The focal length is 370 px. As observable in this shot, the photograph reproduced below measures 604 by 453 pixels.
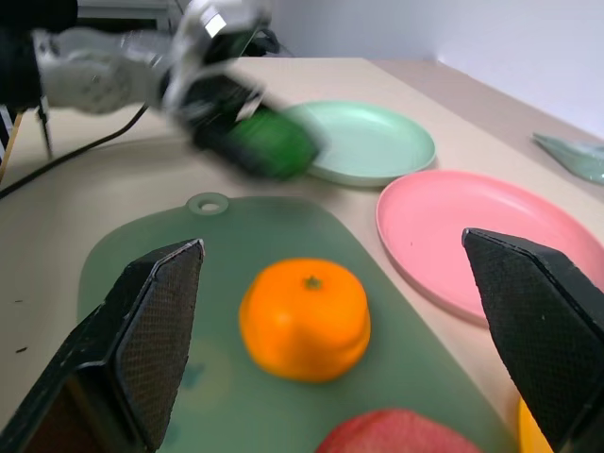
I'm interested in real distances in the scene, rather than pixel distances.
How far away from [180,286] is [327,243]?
24.5cm

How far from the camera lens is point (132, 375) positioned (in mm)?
61

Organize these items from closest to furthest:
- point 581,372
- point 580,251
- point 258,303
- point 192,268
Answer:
point 581,372 < point 192,268 < point 258,303 < point 580,251

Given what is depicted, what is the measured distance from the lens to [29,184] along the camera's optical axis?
342 mm

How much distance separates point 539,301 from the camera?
0.07 metres

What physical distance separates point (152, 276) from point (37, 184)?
1.147 feet

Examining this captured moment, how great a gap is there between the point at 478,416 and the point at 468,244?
16.7 cm

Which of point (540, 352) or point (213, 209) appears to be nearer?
point (540, 352)

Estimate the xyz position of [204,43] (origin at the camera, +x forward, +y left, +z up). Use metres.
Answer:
(0.251, 0.063, 0.124)

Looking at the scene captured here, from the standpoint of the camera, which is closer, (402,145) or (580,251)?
(580,251)

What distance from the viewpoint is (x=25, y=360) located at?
0.22 metres

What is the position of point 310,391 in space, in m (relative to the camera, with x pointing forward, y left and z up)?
(0.216, -0.008, -0.096)

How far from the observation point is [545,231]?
0.36 metres

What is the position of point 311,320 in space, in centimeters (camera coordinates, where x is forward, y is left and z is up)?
(20.1, -0.8, -5.1)

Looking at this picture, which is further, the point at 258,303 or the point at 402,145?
the point at 402,145

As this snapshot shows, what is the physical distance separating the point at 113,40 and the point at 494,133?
1.691 ft

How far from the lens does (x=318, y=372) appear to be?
0.673 feet

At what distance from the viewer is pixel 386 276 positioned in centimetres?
29.9

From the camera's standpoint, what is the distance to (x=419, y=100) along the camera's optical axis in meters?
0.64

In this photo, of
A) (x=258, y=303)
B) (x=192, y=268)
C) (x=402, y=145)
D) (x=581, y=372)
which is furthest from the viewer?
(x=402, y=145)

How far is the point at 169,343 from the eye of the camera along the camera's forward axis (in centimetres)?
7.5

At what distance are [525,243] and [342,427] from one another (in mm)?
126

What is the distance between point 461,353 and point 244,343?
0.475 feet
